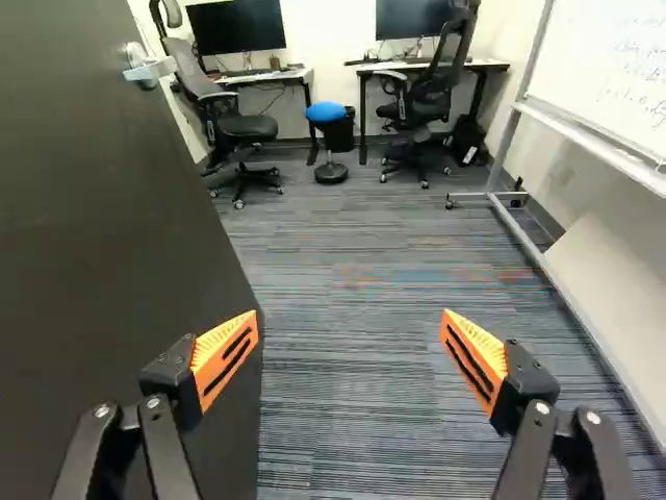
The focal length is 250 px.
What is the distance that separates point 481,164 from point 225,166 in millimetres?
2625

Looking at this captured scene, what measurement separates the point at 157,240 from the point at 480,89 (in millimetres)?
3008

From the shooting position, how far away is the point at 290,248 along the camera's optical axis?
1.616m

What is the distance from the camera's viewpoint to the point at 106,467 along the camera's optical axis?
0.289ft

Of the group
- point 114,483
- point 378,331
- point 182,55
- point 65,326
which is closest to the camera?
point 114,483

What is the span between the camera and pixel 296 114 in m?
2.790

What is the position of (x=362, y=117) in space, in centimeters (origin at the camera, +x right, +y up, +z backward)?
(20.8, 148.2, -254.2)

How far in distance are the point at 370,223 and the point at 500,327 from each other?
1005 mm

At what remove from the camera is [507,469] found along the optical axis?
0.080 m

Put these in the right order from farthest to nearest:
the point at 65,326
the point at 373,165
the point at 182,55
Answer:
1. the point at 373,165
2. the point at 182,55
3. the point at 65,326

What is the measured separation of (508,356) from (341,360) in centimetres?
100.0

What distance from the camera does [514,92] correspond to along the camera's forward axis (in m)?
1.920

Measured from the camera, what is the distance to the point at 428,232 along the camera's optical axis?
165.2 cm

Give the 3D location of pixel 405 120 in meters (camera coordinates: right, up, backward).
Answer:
(0.471, 1.055, -1.848)

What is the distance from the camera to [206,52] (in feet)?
7.474

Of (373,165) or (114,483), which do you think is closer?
(114,483)

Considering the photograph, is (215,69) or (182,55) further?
(215,69)

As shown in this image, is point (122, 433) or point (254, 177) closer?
point (122, 433)

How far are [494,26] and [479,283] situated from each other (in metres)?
2.463

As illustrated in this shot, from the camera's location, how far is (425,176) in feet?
6.975

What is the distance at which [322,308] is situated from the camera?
4.100 feet

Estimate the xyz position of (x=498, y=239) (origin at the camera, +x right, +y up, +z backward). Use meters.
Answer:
(0.994, 0.140, -1.563)

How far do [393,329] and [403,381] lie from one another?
0.232 m
